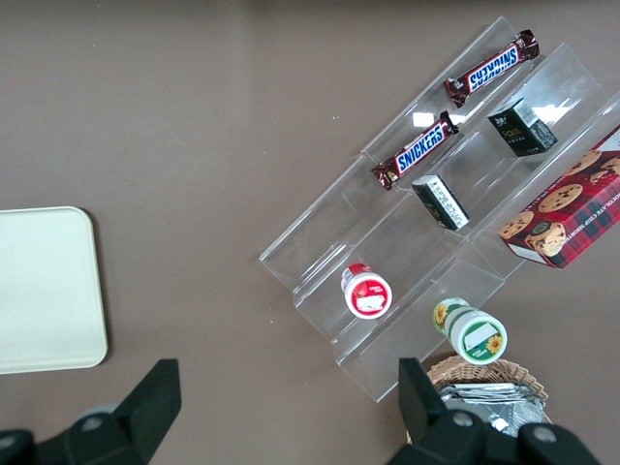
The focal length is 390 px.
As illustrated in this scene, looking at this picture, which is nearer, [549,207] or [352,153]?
[549,207]

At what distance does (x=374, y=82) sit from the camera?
0.580 metres

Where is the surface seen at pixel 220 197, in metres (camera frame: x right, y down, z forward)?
(-0.146, -0.050, 0.588)

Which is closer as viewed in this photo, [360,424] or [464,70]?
[464,70]

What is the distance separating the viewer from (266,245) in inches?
23.67

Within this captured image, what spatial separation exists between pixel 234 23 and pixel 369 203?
329 mm

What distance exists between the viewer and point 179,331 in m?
0.611

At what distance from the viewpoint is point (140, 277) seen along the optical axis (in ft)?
1.963

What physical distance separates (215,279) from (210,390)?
185mm

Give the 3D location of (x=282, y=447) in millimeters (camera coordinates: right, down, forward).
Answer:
(-56, 361, 641)

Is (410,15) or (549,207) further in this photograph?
(410,15)

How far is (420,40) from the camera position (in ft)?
1.890

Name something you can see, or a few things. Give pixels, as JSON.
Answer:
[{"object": "tray", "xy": [47, 291]}]

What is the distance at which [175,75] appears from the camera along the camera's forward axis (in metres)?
0.565

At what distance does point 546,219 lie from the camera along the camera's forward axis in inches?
15.47

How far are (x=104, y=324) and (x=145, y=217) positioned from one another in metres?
0.181

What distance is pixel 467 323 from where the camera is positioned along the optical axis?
1.303ft

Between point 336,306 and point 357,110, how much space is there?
300 mm
